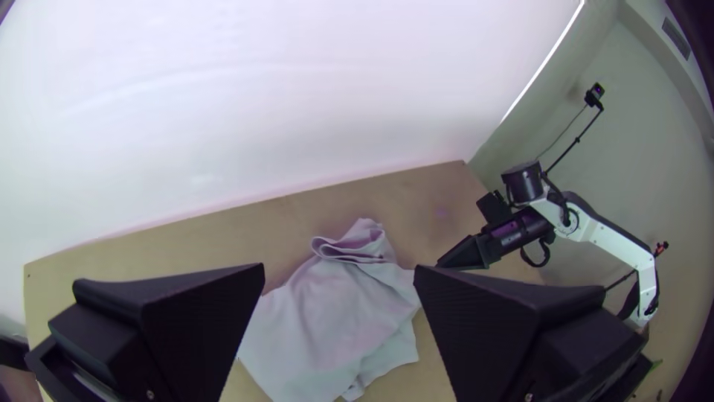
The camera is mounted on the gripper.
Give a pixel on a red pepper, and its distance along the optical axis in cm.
red pepper not found

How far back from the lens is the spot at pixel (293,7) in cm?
22.3

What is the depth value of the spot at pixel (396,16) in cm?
28.8

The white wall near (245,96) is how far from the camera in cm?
29.5

